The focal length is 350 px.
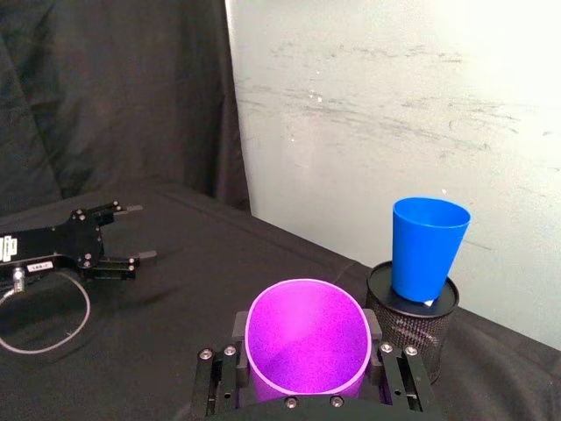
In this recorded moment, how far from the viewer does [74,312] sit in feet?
1.426

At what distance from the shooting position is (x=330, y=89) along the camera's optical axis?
30.92 inches

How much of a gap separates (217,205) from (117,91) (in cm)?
35.0

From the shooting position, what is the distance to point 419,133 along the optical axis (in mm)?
675

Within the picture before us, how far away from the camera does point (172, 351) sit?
38.1cm

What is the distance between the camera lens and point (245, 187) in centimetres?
104.6

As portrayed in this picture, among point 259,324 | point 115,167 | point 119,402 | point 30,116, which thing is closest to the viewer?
point 259,324

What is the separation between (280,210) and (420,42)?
1.920 feet

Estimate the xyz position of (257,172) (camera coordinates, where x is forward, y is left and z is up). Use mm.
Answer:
(1070, 70, 120)

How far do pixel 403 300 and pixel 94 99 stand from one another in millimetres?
743

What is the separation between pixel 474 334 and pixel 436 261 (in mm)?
175

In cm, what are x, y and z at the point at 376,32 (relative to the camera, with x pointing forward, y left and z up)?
(66.8, -18.8, 34.8)

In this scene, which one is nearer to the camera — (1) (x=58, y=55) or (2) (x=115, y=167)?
(1) (x=58, y=55)

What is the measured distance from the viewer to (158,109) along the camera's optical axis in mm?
835

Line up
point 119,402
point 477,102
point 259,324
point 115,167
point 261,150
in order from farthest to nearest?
point 261,150, point 115,167, point 477,102, point 119,402, point 259,324

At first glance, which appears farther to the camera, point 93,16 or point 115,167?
point 115,167

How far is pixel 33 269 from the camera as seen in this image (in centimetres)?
34.8

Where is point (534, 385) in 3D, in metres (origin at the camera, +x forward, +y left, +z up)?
(0.341, -0.253, -0.174)

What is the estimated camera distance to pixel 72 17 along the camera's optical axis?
0.673 m

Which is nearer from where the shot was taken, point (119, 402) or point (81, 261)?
point (119, 402)

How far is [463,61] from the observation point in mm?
581

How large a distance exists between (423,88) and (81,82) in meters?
0.689

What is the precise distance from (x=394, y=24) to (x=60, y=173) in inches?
29.31
